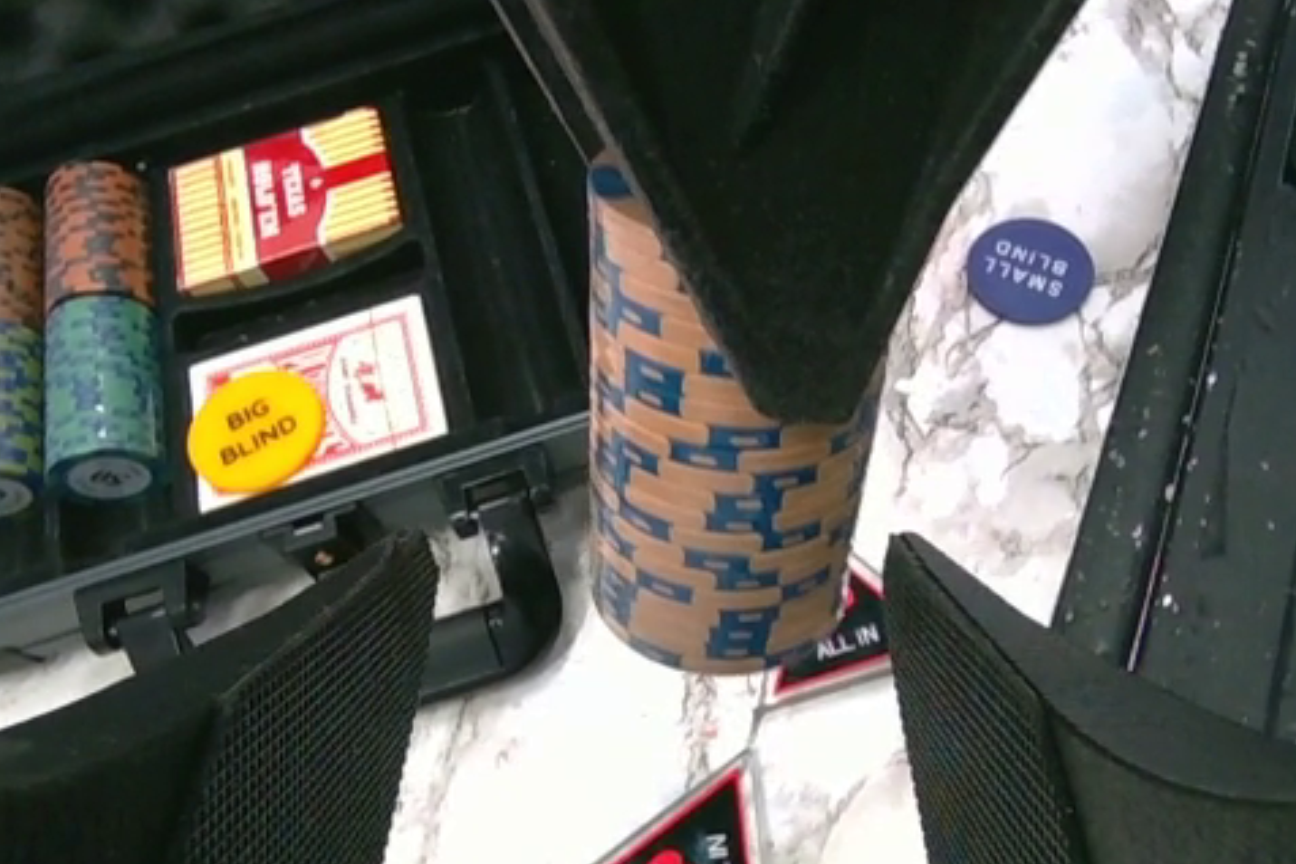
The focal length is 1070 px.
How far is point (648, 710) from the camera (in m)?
0.35
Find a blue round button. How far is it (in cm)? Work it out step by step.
Position in the image: (1031, 267)
Edges: (968, 271), (1093, 271)
Span in the image = 1093 − 968 = 125 px
Actual span ≈ 4.7 cm
Depth = focal length × actual span / span in the image = 1070 × 4.7 / 125 = 40.2 cm
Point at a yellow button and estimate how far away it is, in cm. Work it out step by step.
Position in the image: (256, 425)
Edges: (207, 481), (307, 381)
Span in the image = √((307 − 207)² + (481 − 381)²) = 141 px
Actual span ≈ 4.9 cm
Depth = focal length × actual span / span in the image = 1070 × 4.9 / 141 = 37.2 cm
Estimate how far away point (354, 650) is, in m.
0.12
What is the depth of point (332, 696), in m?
0.11
